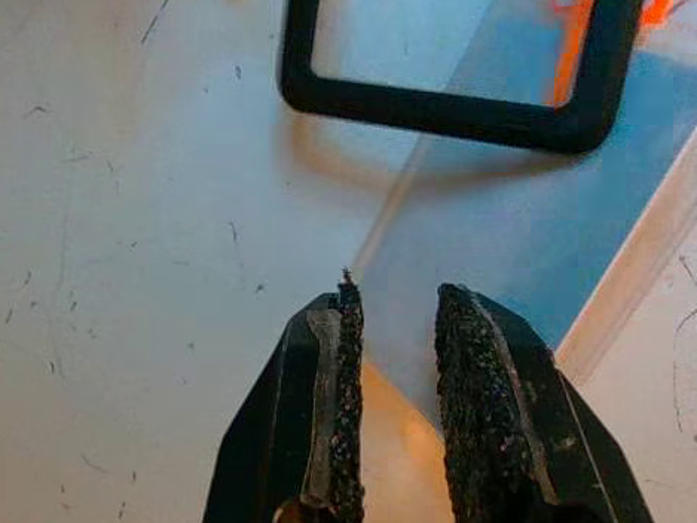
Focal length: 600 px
**Question:** Give me the depth of the point at (192, 345). In centimeters, please. No need to be exact. Write numbers in words.
**Answer:** sixteen centimetres

**Question:** Camera distance of the point at (69, 17) in centimeters? No need to be exact. Write numbers in words.
**Answer:** fifteen centimetres

**Question:** How far is the point at (681, 21) from the point at (192, 345) in centimeters? No need to be exact. Write numbers in words.
**Answer:** thirteen centimetres

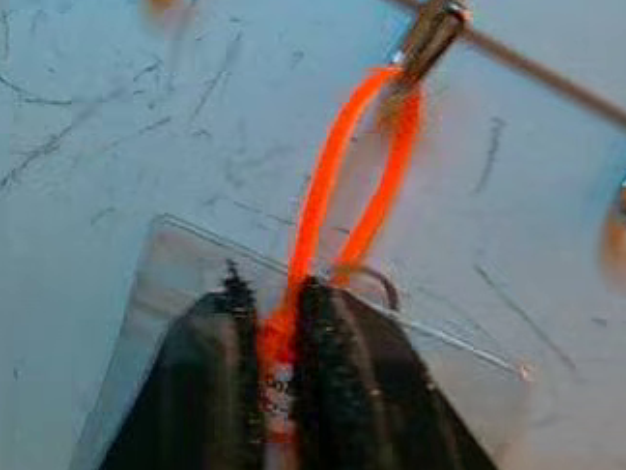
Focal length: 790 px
**Question:** Give me the depth of the point at (91, 368). In centimeters, please. No need to be exact. Write numbers in words.
**Answer:** thirteen centimetres

**Question:** Camera distance of the point at (429, 132) in centimeters? No need to be exact. Write numbers in words.
**Answer:** thirteen centimetres

**Question:** How far is the point at (429, 132) from the point at (547, 296) in centimeters? No need to be exact. Write numbers in words.
**Answer:** three centimetres

